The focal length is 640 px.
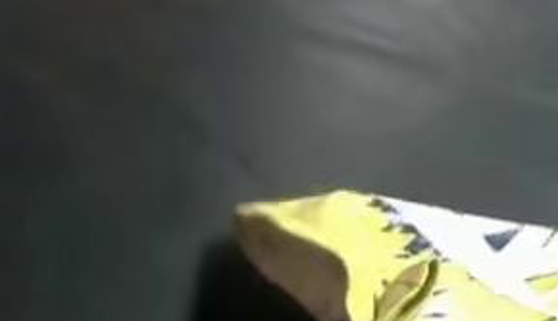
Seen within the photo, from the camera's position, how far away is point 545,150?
404 mm

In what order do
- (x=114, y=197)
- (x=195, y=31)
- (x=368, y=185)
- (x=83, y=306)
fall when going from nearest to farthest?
1. (x=83, y=306)
2. (x=114, y=197)
3. (x=368, y=185)
4. (x=195, y=31)

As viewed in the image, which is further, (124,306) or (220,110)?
(220,110)

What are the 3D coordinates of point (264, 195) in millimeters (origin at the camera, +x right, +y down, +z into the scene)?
(-6, 18, 320)

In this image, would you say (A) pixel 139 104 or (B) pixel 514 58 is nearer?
(A) pixel 139 104

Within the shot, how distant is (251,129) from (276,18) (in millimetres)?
123

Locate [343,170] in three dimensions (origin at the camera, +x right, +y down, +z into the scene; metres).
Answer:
(0.036, 0.005, 0.347)

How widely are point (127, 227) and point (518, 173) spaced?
0.235 meters

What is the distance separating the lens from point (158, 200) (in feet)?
0.993

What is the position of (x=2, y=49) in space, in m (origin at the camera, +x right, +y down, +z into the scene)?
(-0.147, -0.059, 0.357)

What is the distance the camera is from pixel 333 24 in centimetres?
45.8

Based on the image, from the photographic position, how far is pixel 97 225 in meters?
0.285

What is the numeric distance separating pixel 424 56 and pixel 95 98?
233 mm

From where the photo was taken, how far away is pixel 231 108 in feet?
1.192

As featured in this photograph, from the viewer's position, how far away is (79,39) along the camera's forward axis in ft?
1.245

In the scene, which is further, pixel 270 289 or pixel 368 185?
pixel 368 185

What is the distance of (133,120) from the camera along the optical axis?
1.113 ft

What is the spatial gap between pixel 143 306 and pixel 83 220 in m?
0.052

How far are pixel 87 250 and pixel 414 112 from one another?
0.725 ft

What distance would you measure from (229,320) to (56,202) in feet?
0.310

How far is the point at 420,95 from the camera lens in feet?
1.367

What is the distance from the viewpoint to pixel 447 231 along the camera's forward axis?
0.317 metres

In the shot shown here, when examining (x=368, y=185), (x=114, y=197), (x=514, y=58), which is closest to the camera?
(x=114, y=197)
